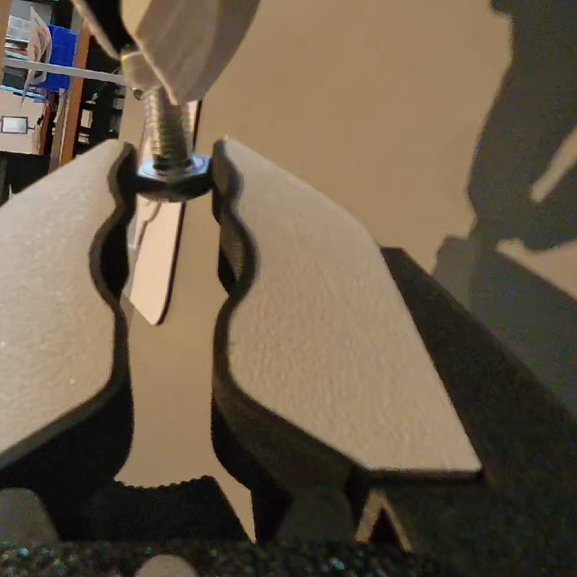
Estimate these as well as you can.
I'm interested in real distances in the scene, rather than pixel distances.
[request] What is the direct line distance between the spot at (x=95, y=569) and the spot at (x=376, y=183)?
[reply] ~15.9 cm
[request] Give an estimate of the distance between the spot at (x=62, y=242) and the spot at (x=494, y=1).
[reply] ~12.8 cm
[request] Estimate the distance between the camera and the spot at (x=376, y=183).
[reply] ~19.4 cm
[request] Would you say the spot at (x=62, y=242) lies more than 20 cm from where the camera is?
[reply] no
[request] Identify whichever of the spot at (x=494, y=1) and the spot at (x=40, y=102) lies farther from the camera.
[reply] the spot at (x=40, y=102)
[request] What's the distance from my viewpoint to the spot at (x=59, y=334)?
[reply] ~7.5 cm
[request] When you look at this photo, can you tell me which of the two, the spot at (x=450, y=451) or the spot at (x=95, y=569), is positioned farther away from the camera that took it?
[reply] the spot at (x=450, y=451)
